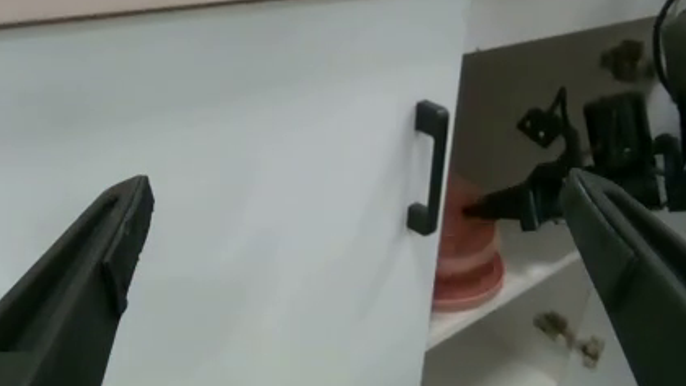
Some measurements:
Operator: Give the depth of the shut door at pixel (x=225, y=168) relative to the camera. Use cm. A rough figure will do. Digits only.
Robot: 29
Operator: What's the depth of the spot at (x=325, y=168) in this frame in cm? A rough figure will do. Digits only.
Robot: 33
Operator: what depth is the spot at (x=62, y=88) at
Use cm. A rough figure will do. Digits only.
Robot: 22
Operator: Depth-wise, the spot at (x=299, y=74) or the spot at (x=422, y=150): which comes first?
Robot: spot at (x=299, y=74)
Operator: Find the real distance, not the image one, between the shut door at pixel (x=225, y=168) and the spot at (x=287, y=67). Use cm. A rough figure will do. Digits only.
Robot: 6
